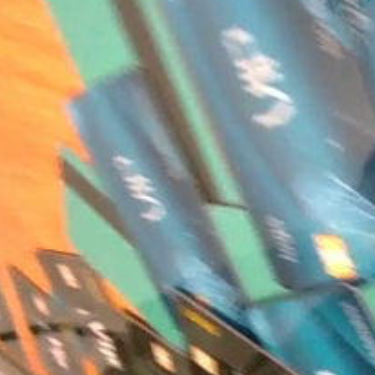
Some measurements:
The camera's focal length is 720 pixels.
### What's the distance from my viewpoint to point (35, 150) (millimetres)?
277 millimetres.

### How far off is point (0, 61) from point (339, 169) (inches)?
6.1 inches.

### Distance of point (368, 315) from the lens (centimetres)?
15.9 centimetres.

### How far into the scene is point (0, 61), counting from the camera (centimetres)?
26.4 centimetres.

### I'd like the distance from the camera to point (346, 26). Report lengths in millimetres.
132 millimetres.

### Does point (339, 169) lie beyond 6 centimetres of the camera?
Yep.

